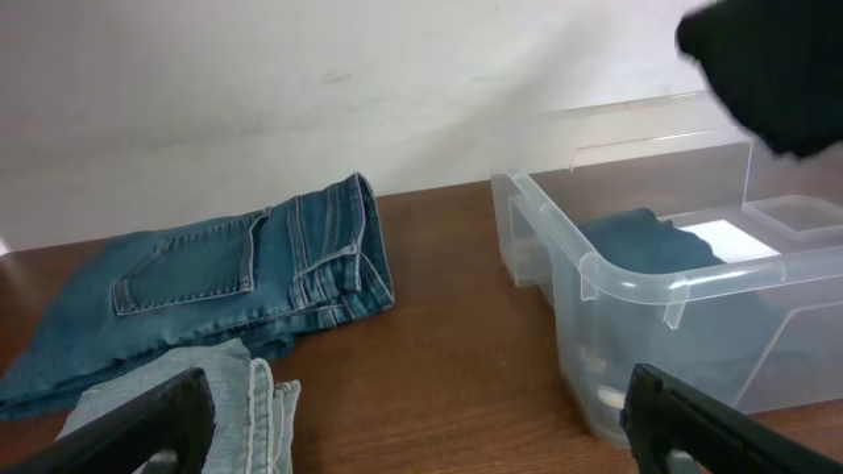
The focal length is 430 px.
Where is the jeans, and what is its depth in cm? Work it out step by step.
Position in the image: (265, 275)
Edge pixels: (33, 340), (383, 248)
Size in the image = sqrt((383 - 33)^2 + (340 - 248)^2) = 362 px
Real size ≈ 33.9 cm
Distance = focal length * real size / size in the image = 430 * 33.9 / 362 = 40.3 cm
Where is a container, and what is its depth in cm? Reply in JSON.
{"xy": [733, 323], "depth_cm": 20.2}
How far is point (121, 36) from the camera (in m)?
0.520
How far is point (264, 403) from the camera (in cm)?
27.6
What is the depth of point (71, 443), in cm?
6.3
